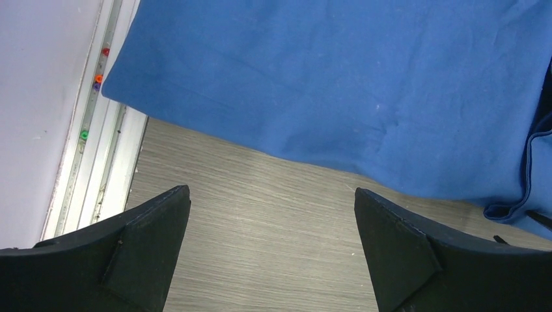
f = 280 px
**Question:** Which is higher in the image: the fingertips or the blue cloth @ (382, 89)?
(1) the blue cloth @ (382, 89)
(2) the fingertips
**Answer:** 1

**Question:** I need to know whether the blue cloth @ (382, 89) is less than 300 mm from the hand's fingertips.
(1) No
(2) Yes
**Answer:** 2

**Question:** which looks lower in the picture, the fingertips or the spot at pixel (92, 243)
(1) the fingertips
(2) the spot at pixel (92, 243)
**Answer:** 2

